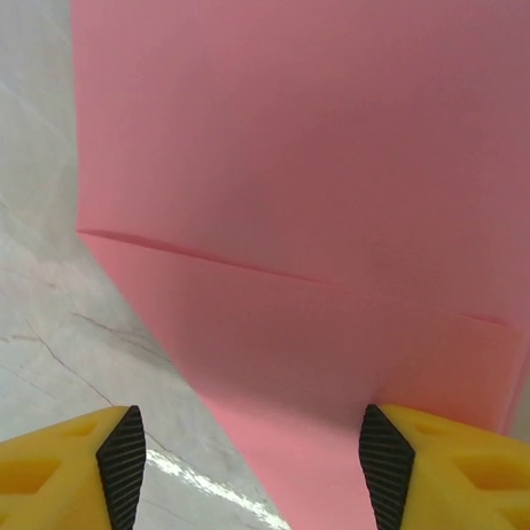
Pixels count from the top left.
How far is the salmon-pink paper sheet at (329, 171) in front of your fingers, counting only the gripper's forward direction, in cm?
1.2 centimetres
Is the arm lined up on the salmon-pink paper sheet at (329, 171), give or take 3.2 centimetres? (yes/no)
No
